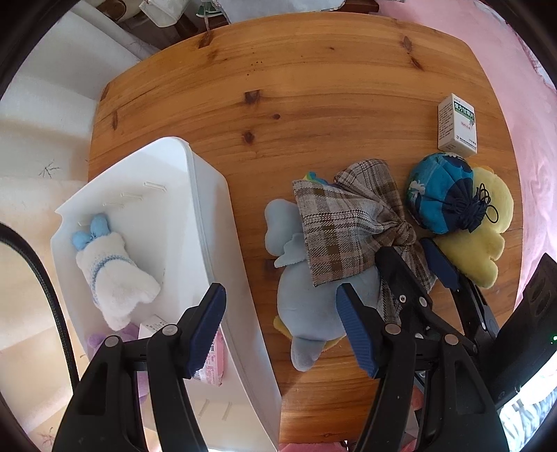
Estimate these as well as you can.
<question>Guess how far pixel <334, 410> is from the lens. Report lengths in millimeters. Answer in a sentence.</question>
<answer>Pixel <334, 410> lies at roughly 214 millimeters from the camera.</answer>
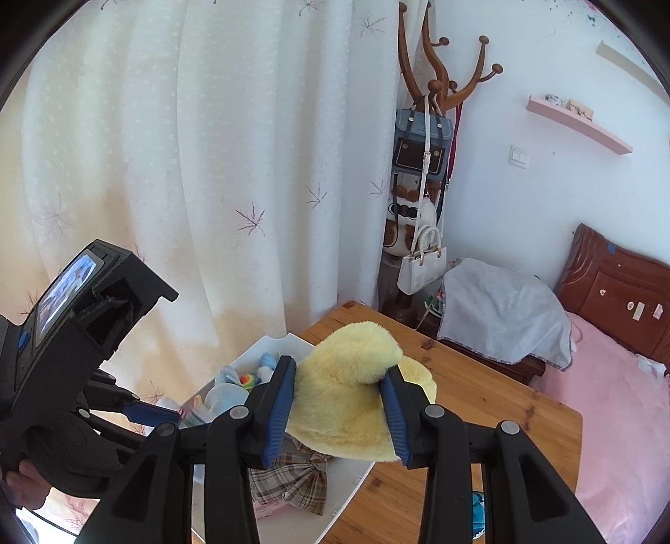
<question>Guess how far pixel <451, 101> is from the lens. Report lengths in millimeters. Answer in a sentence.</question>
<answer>Pixel <451, 101> lies at roughly 638 millimeters from the camera.</answer>
